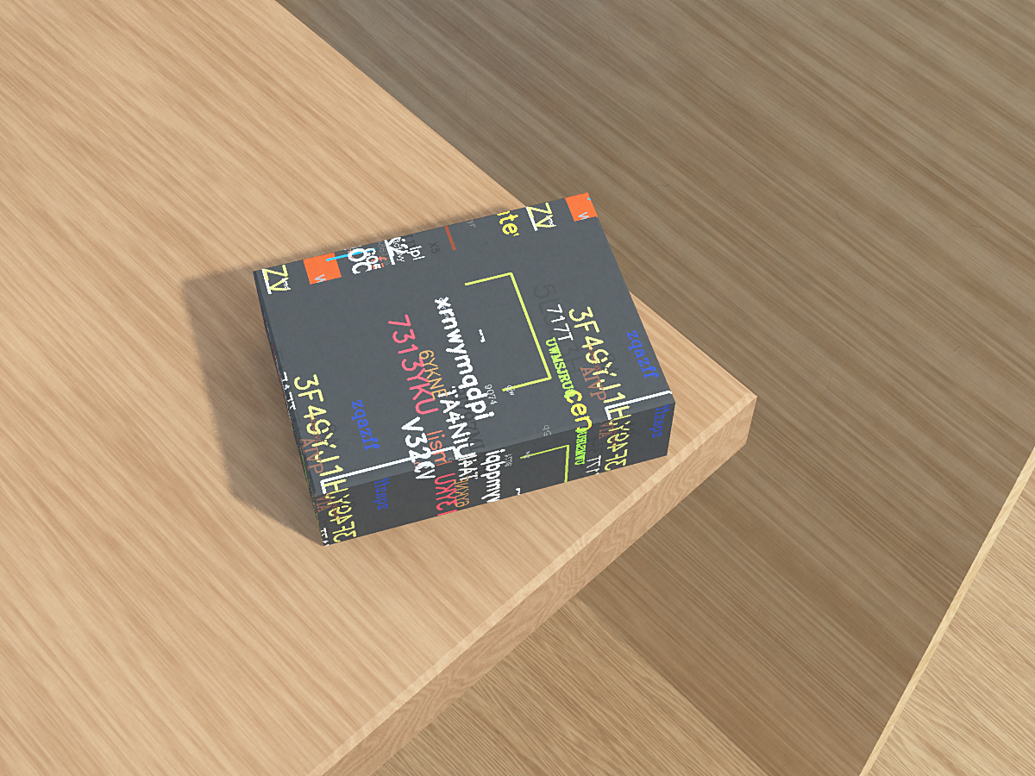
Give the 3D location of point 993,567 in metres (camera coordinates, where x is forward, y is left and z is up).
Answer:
(1.460, -0.422, -0.159)

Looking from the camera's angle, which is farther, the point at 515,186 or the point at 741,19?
the point at 515,186

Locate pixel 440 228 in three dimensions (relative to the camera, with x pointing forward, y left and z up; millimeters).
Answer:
(451, 21, 44)

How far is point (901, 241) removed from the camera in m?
0.794

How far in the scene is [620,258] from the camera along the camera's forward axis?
3.327 feet

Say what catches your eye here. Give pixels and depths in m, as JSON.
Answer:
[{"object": "box", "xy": [462, 366], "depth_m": 0.426}]

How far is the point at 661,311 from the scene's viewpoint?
101.6 cm

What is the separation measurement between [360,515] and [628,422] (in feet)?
0.238

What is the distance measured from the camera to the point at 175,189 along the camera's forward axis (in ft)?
1.622

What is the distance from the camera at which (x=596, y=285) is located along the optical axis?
0.440 metres

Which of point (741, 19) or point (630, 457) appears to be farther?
point (741, 19)

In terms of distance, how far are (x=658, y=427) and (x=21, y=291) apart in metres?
0.189

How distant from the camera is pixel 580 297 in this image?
0.438 m

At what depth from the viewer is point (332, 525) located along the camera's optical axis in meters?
0.422

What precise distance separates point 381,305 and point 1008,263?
1.323ft

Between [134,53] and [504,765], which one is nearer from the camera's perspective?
[134,53]

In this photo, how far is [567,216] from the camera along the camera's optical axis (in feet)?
1.486

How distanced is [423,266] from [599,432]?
0.067 meters
